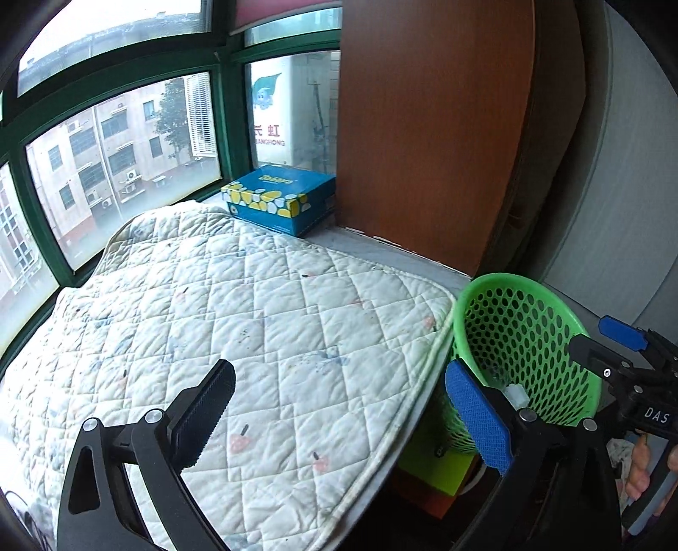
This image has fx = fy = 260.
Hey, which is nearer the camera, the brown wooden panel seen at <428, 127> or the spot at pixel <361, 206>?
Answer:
The brown wooden panel seen at <428, 127>
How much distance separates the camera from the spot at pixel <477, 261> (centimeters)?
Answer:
Approx. 41.0 cm
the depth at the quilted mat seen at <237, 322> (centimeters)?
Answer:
Approx. 35.7 cm
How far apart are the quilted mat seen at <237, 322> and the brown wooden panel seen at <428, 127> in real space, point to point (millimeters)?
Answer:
Approx. 406 mm
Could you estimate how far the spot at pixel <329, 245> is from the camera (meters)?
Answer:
Approx. 0.501 m
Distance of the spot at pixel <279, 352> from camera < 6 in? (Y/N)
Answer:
N
